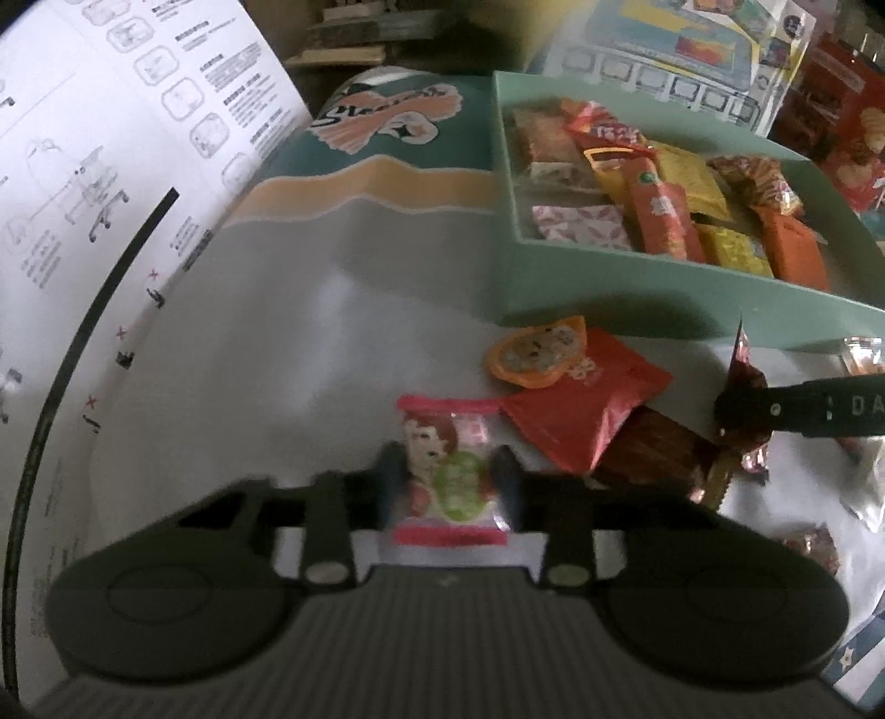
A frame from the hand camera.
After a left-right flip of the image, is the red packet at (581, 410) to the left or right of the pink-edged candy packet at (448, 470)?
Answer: Left
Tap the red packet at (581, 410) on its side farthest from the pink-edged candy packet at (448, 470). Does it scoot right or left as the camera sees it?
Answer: Left
